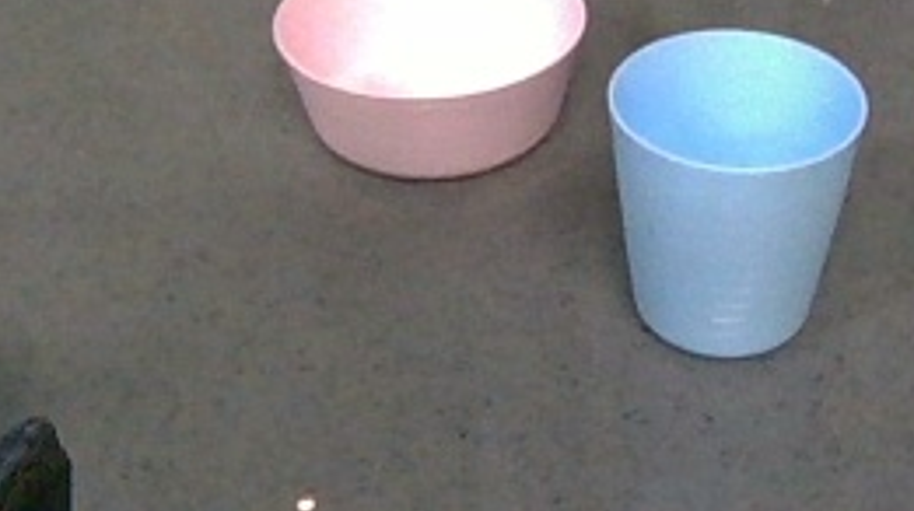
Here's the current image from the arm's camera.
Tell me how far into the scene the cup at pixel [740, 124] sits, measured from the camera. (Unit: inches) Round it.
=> 18
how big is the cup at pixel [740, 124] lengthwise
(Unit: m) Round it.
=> 0.10
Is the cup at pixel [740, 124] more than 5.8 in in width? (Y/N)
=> N
